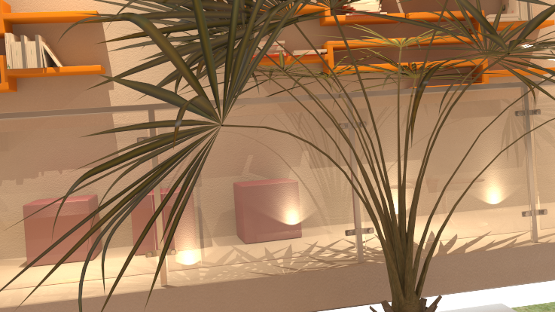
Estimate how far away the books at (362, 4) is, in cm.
482.7
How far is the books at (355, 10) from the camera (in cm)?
480.5
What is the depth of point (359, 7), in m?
4.806
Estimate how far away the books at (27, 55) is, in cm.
434.0
